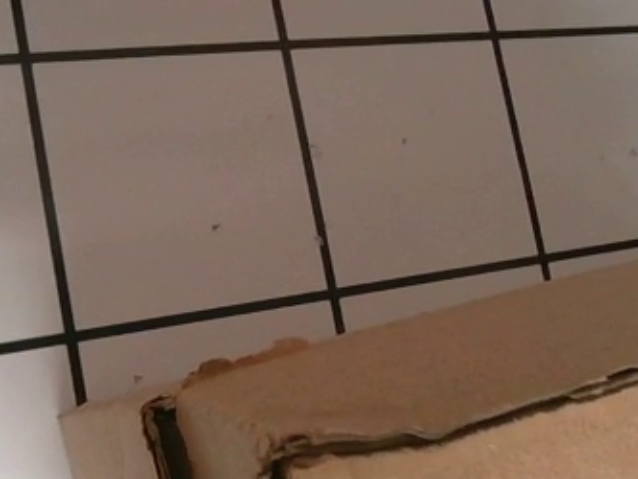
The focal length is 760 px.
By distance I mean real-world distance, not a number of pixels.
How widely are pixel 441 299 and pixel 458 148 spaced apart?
2.57 inches

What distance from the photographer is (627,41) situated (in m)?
0.377

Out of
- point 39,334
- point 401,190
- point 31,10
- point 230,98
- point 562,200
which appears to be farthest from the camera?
point 562,200

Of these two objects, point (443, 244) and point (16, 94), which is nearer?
point (16, 94)

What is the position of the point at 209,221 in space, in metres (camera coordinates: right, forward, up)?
(-0.040, 0.278, 0.006)

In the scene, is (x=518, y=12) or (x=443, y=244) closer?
(x=443, y=244)

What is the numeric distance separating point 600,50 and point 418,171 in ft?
0.389

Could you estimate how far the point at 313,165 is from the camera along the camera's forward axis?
300mm

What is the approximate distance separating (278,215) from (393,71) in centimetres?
8.2

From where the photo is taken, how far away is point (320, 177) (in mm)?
300

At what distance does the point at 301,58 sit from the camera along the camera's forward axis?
0.307m

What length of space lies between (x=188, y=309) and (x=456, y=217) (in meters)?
0.120

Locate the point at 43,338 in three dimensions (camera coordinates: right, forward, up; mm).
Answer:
(-93, 247, -33)

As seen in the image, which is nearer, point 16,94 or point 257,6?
point 16,94

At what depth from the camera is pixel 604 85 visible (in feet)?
1.202

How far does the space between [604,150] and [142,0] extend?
0.214 meters

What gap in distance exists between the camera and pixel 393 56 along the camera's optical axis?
324 mm

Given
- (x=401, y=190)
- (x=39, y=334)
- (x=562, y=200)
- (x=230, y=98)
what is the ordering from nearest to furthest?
(x=39, y=334) < (x=230, y=98) < (x=401, y=190) < (x=562, y=200)

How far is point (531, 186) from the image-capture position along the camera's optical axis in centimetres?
33.9

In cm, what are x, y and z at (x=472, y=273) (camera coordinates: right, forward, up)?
(6.2, 31.8, -1.4)

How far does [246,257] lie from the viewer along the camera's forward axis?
0.923 feet

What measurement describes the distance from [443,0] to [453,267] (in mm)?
116

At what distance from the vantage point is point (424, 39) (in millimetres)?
332
